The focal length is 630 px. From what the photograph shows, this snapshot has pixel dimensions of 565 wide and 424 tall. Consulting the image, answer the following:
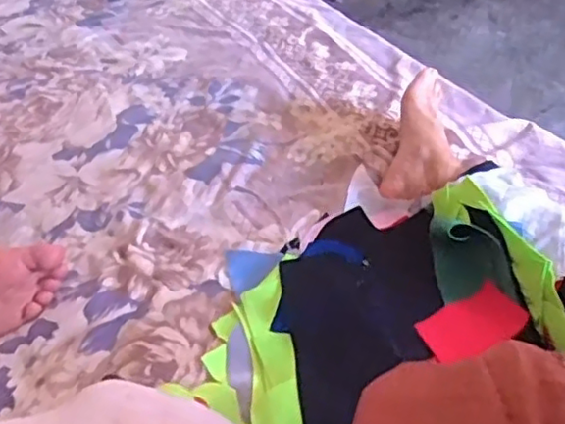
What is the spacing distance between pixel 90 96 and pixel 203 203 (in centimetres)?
37.3

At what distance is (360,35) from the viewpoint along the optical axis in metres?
1.08

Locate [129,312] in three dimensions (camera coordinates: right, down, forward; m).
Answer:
(-0.166, 0.105, 0.742)

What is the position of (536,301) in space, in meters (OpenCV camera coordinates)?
(0.235, 0.080, 0.586)

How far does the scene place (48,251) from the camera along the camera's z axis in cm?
77.6

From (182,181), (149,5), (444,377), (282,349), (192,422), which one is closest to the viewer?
(444,377)

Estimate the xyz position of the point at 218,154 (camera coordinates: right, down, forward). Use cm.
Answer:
(-8.9, -8.6, 90.7)

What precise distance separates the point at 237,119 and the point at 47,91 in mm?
379

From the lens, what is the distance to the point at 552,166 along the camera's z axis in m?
0.78

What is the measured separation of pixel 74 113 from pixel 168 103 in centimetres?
16.1

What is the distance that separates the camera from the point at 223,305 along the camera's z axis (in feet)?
2.39

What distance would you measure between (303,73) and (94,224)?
390 millimetres

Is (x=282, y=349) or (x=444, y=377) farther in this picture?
(x=282, y=349)

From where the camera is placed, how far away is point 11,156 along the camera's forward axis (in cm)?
99.6

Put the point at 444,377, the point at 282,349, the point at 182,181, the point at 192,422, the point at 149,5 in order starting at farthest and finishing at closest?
1. the point at 149,5
2. the point at 182,181
3. the point at 282,349
4. the point at 192,422
5. the point at 444,377

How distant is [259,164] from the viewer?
2.871 feet

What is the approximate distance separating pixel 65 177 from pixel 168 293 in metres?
0.31

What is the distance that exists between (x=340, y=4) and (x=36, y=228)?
5.272ft

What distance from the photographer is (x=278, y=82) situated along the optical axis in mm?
999

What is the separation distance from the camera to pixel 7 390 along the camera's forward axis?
0.71 m

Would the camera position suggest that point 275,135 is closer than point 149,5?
Yes

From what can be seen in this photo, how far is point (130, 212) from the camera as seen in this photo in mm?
861

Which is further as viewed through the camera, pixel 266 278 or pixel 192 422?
pixel 266 278
